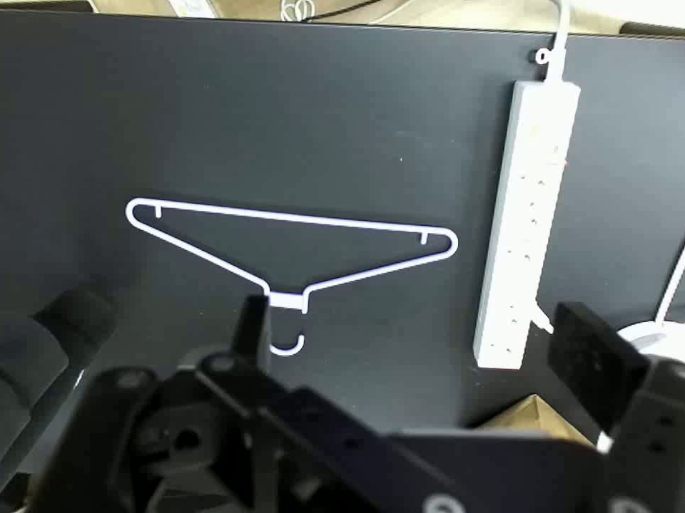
I need the actual distance from the point at (70, 479) to the point at (203, 384), not the on-screen one. Report lengths in inches. Reply in plain English. Around 1.3 inches, point to point.
Depth of the point at (70, 479) from the viewer (inches)? Reply in plain English. 3.1 inches from the camera.
Is the point at (379, 195) less than 45 inches from the camera? Yes
Depth comparison between the point at (44, 381) and the point at (319, 329): which is farther? Reply in plain English. The point at (319, 329) is further away.
Compute the depth of the point at (434, 306) in camera coordinates. Report lengths in inches. Reply in plain English. It's roughly 25.5 inches from the lens.
Check whether the distance from the camera to the point at (203, 384) is below 7 inches. Yes
Give me the depth of the point at (21, 332). Report lengths in inches. Reply in plain English. 17.4 inches from the camera.
What's the 3D distance the point at (319, 329) to the point at (21, 332) (inches)? Reply in plain English. It comes to 13.4 inches.
